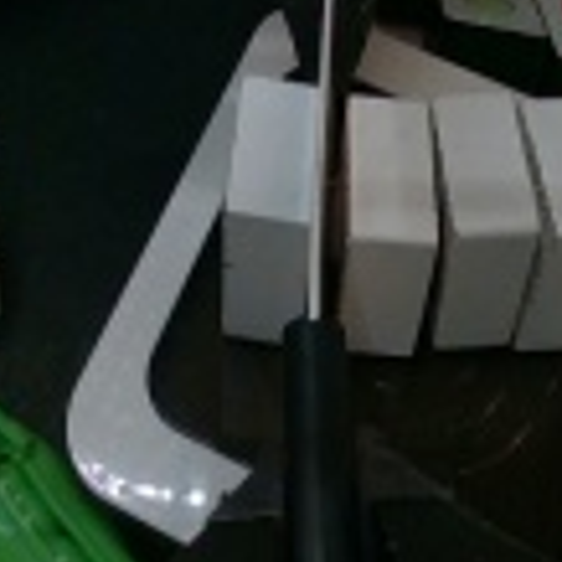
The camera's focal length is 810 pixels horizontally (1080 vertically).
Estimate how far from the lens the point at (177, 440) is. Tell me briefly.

Roughly 19.4 cm.

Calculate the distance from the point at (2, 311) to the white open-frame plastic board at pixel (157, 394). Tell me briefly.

Approximately 6.4 cm.

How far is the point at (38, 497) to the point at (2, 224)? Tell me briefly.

Estimated: 8.8 cm.

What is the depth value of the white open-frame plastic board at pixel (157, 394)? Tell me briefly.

20.0 cm from the camera.

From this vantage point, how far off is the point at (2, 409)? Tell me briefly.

Somewhere near 22.1 cm.

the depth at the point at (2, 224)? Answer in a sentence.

That's 25.1 cm.

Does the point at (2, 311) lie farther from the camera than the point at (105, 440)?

yes

